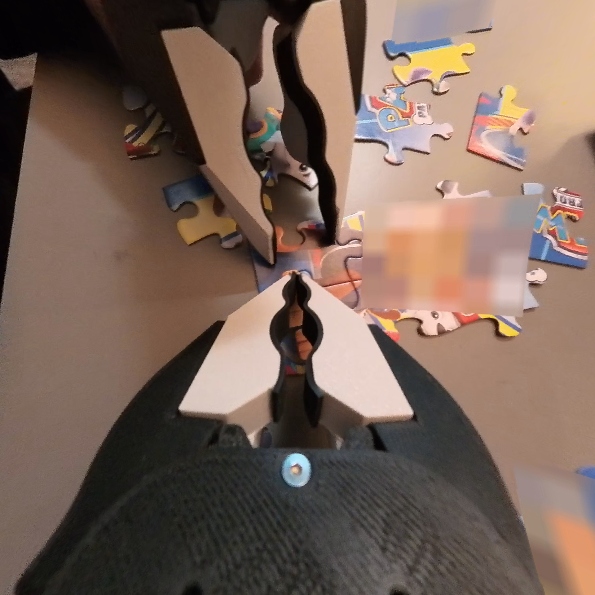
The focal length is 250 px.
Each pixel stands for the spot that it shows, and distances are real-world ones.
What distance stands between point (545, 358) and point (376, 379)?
0.159m

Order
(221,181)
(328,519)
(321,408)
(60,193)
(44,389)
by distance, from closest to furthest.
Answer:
(328,519) → (321,408) → (221,181) → (44,389) → (60,193)

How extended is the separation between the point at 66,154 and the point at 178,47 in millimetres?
134

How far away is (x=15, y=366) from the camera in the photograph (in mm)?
137

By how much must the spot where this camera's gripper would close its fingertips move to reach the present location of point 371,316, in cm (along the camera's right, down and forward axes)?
(4.6, 2.6, 0.3)

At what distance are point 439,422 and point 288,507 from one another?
42mm

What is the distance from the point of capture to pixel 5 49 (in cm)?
18.3

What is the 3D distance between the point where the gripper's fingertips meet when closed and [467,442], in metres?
0.113

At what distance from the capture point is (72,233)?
15.3cm

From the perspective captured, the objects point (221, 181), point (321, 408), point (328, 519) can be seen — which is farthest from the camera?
point (221, 181)

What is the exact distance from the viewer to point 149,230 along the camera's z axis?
6.19 inches

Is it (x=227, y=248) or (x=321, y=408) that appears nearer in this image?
(x=321, y=408)

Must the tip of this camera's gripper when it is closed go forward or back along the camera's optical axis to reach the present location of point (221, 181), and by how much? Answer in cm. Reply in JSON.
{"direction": "back", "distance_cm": 4.1}

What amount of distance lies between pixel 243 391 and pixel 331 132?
0.399 feet

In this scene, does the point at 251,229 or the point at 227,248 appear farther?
the point at 227,248

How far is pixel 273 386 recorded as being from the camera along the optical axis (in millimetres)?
71

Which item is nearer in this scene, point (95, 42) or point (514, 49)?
point (95, 42)

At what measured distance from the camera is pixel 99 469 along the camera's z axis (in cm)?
5.3

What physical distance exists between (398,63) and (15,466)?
14.23 inches

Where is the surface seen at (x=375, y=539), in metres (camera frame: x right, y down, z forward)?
(0.013, 0.040, 0.041)

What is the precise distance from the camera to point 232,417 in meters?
0.064

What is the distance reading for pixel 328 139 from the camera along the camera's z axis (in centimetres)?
12.2

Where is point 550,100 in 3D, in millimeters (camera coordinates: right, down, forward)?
(204, -159, 201)

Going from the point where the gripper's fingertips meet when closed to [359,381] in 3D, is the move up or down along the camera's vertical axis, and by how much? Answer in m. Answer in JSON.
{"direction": "down", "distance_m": 0.039}

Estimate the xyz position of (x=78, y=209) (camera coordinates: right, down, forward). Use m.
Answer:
(-0.137, -0.056, 0.157)

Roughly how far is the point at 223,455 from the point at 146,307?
0.124 metres

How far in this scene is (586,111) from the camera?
20.1 centimetres
